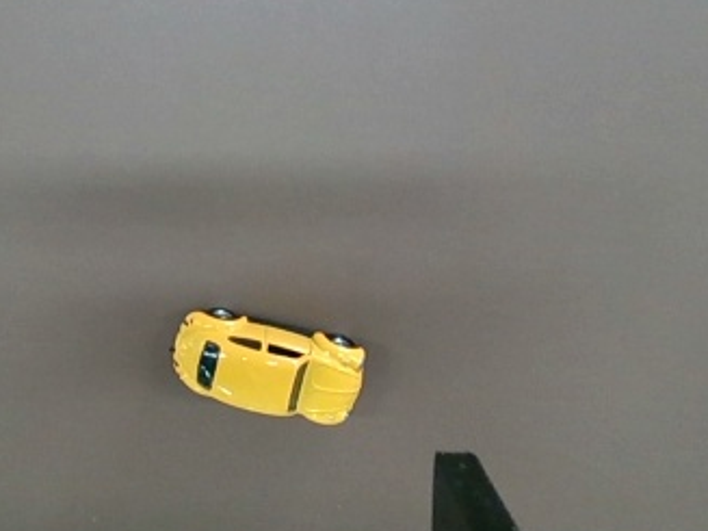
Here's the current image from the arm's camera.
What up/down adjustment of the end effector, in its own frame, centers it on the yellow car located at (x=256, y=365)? Down 75 mm
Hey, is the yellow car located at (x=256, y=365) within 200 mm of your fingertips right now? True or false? False
